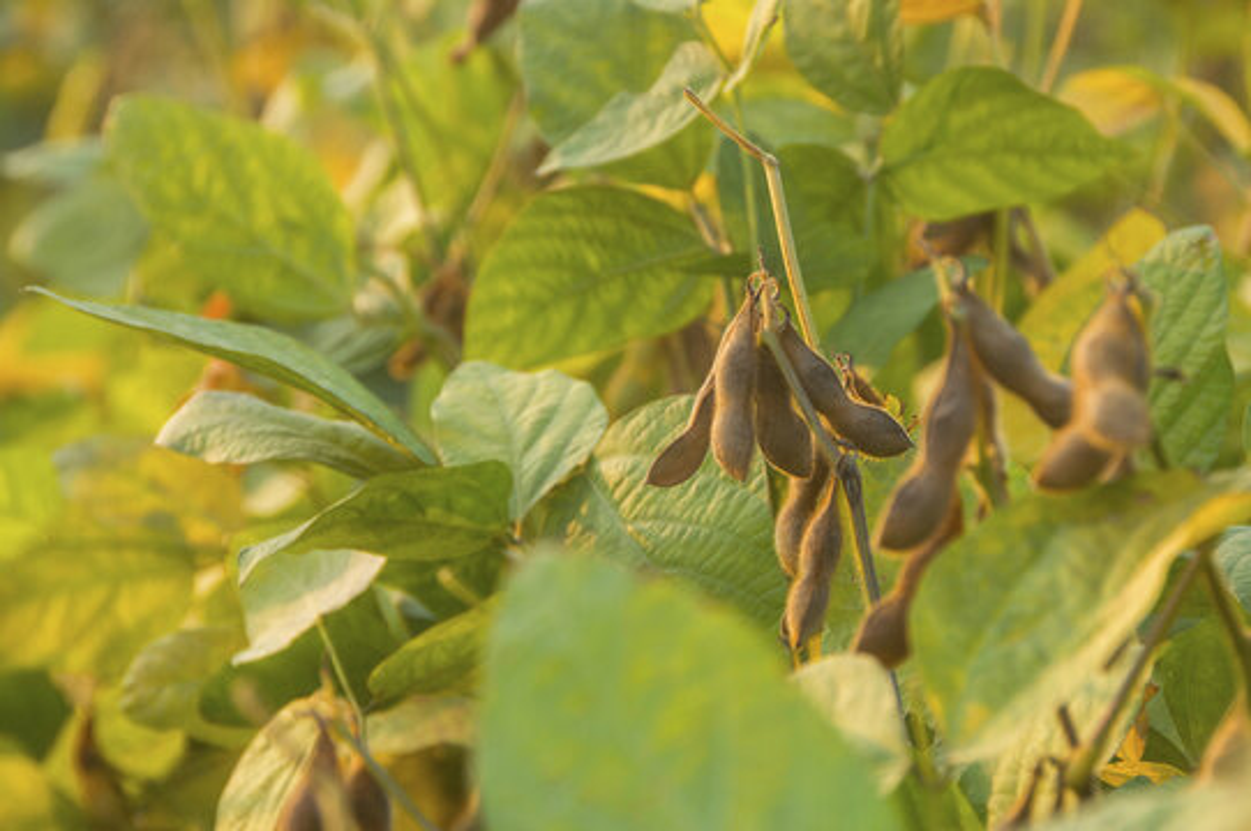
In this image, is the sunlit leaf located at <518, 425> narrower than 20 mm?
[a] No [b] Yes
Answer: [a]
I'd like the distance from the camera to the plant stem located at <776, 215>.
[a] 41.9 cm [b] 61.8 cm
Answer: [a]
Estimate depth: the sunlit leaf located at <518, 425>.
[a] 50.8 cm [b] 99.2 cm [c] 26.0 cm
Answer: [a]
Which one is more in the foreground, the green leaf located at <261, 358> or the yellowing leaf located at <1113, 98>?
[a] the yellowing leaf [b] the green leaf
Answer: [b]
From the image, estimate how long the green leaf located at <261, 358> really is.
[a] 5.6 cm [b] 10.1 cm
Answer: [b]
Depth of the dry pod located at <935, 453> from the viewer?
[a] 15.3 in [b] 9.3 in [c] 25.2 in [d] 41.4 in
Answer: [a]
